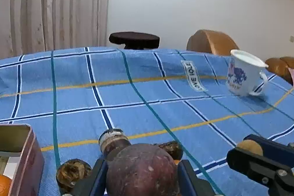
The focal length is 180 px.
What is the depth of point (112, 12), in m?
2.234
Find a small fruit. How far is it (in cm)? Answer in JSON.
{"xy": [250, 147], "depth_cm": 12.5}
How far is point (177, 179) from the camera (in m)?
0.110
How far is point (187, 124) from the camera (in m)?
0.273
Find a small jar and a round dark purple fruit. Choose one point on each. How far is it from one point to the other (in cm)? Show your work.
Small jar: pixel (115, 143), depth: about 18.5 cm
Round dark purple fruit: pixel (142, 179), depth: about 9.6 cm
Offset across the image: about 2.9 cm
Depth offset = 18.5 - 9.6 = 8.9 cm
Total distance = sqrt(offset across the image^2 + depth offset^2) = sqrt(2.9^2 + 8.9^2) = 9.4 cm
